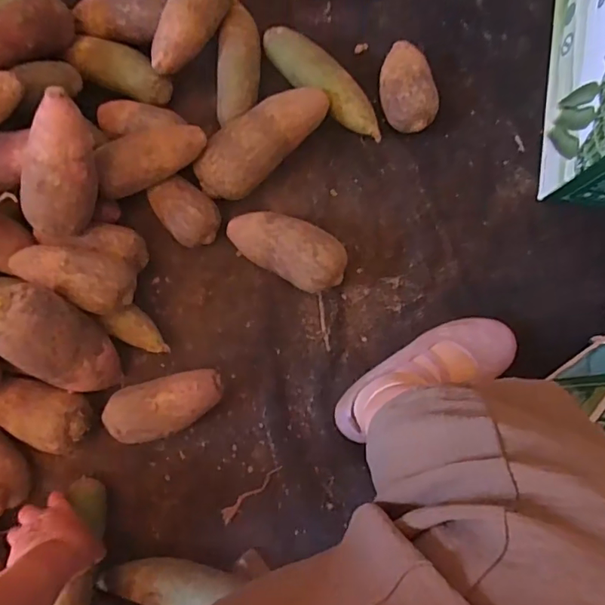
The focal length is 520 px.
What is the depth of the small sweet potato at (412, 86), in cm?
70.1
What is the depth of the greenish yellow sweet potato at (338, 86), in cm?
69.4
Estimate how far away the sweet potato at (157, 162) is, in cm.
64.0
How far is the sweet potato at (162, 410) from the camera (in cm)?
63.2
